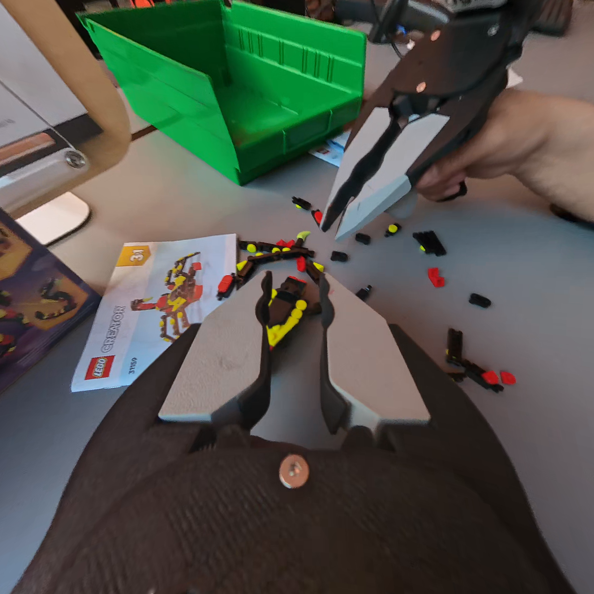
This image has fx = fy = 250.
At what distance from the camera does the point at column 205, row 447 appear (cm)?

6.3

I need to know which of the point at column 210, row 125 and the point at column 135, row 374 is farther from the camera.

point at column 210, row 125

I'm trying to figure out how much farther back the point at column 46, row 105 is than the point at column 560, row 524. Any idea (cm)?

5.0

